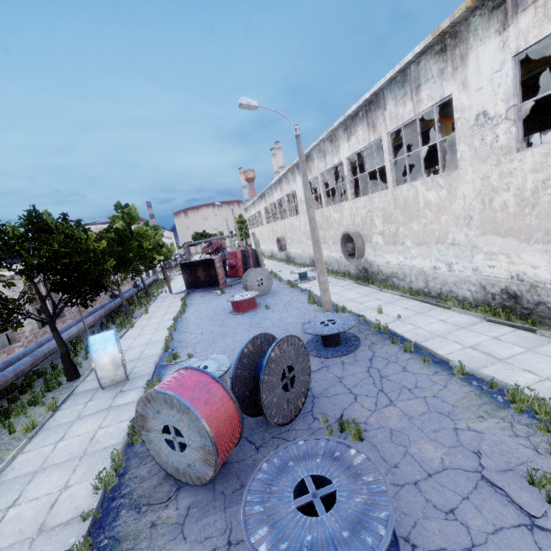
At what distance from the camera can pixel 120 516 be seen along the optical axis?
5.12 m

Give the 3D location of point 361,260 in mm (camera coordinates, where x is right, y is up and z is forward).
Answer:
(5699, 1002, 18328)

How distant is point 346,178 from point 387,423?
1519 centimetres

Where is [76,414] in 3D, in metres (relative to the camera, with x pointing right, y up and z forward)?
(-6.53, -4.55, 9.02)

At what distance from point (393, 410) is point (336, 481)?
302 centimetres

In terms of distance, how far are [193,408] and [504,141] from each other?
1136cm

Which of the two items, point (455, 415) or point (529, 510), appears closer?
point (529, 510)

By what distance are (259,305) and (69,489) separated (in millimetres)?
12451

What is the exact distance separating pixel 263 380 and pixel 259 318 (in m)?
9.31

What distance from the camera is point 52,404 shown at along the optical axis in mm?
9195

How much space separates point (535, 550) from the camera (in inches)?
138

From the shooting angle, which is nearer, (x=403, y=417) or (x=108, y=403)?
(x=403, y=417)

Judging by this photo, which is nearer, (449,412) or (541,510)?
(541,510)

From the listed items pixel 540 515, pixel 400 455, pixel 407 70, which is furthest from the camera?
pixel 407 70

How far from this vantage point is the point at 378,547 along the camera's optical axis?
3.12 m

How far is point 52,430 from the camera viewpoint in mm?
8406

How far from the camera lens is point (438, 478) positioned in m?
4.65

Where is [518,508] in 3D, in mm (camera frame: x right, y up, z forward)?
(3530, -3380, 3998)

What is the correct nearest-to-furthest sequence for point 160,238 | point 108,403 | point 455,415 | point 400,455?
point 400,455, point 455,415, point 108,403, point 160,238

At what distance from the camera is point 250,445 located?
6207 millimetres

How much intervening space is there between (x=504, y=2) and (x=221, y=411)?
12928 millimetres

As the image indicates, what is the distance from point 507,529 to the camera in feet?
12.4

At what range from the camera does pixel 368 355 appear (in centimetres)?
898
